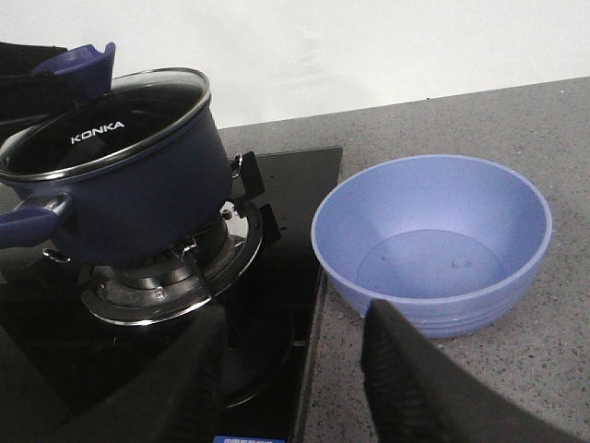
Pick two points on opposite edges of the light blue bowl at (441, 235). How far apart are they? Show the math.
Real span ≈ 14.6 cm
Edge pixels: (320, 205), (535, 272)
Span in the image = √((535 - 320)² + (272 - 205)²) = 225 px
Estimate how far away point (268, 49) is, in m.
0.58
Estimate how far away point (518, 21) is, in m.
0.53
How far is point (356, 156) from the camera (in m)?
0.51
